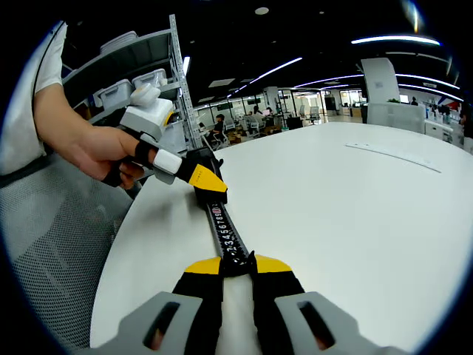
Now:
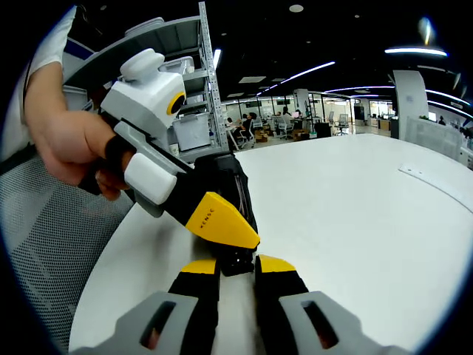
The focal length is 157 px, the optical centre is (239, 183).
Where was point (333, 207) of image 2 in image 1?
[279, 175]
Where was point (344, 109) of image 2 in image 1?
[314, 102]
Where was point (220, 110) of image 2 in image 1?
[193, 117]
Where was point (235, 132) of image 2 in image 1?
[209, 136]
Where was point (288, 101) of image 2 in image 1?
[259, 100]
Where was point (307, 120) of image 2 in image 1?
[278, 117]
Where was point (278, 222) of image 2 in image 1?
[241, 188]
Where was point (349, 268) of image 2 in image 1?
[285, 203]
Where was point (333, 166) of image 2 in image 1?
[287, 151]
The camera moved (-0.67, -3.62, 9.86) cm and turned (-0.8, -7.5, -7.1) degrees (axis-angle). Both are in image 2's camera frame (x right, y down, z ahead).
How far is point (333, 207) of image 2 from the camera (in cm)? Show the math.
Same point in image 1: (279, 175)
Lens distortion: too large to triangulate
Depth ≈ 16.9 cm
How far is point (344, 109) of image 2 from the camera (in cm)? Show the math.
Same point in image 1: (314, 102)
Lens distortion: too large to triangulate
Depth ≈ 461.6 cm
